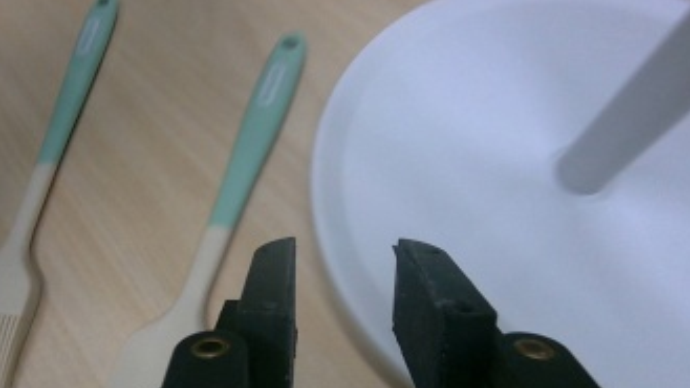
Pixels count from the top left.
Edge to edge, the mint green spatula handle at (275, 84) spans 1.6 cm.
The camera sees the mint green spatula handle at (275, 84) at a depth of 20.4 cm.
